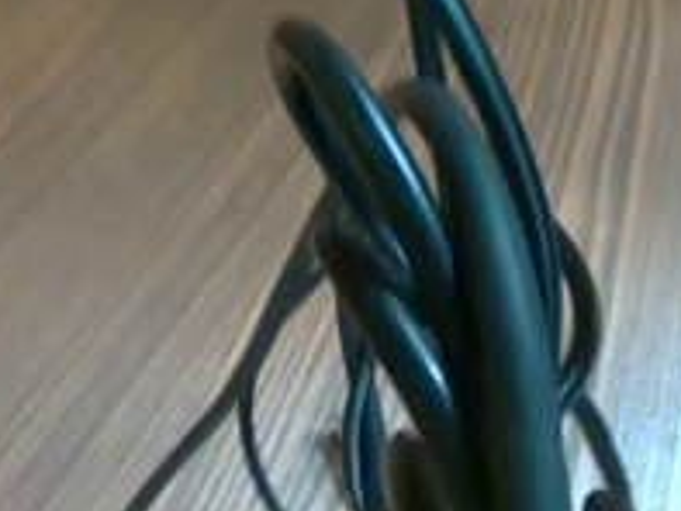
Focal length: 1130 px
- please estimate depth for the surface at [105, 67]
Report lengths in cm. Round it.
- approx. 52 cm
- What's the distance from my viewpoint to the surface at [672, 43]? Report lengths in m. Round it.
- approx. 0.64 m
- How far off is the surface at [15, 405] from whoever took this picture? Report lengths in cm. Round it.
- approx. 41 cm
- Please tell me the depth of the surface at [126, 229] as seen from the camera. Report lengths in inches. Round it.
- approx. 18 in
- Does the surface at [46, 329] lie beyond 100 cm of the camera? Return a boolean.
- false
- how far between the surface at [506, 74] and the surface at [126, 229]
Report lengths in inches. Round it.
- approx. 9 in
